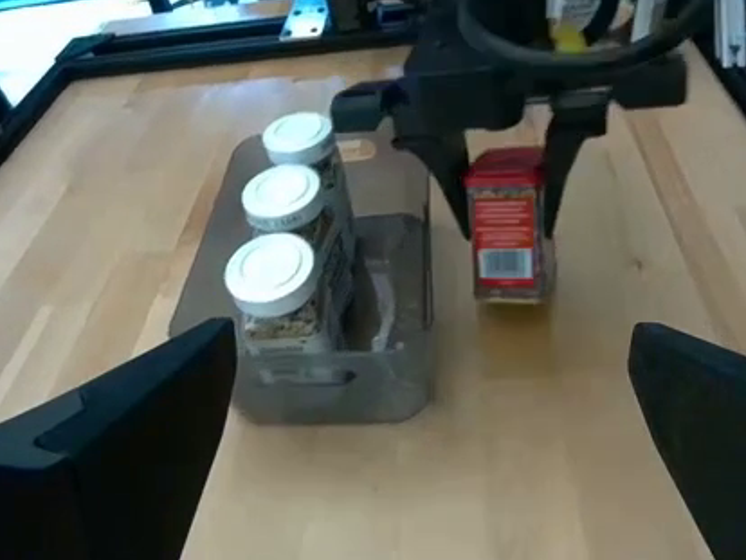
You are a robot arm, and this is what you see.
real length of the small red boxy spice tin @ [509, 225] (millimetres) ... 90
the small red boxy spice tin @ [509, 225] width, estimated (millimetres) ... 39
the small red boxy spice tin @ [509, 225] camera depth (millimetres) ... 330
